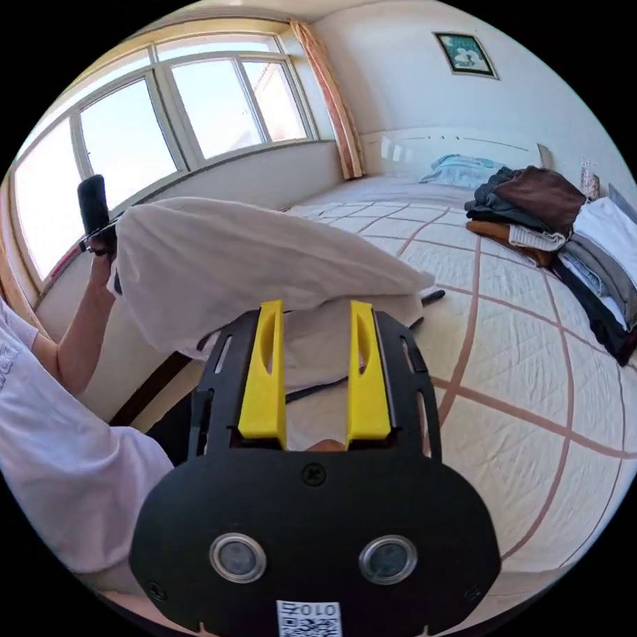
which is nearer, the spot at (237, 191) or the spot at (312, 176)
(a) the spot at (312, 176)
(b) the spot at (237, 191)
=> (b) the spot at (237, 191)
Work out whether the spot at (494, 350) or the spot at (367, 502) is the more distant one.
(a) the spot at (367, 502)
(b) the spot at (494, 350)
=> (b) the spot at (494, 350)
Estimate how far from the lens the spot at (446, 369) is.
(a) 0.377 meters
(b) 0.132 meters
(c) 0.223 meters
=> (c) 0.223 meters
Work out how far the spot at (204, 188) is from the spot at (312, 176).
(a) 1.035 meters
(b) 0.543 meters
(c) 1.971 meters
(d) 3.754 meters
=> (a) 1.035 meters
Compute the depth of the spot at (204, 188) in camera coordinates.
(a) 1.068 meters
(b) 1.837 meters
=> (a) 1.068 meters
Tell me the distance between the camera and the spot at (180, 383).
(a) 0.489 meters
(b) 0.781 meters
(c) 1.245 meters
=> (c) 1.245 meters
dist the spot at (367, 502) to the spot at (237, 191)?
(a) 1.681 meters
(b) 1.175 meters
=> (a) 1.681 meters
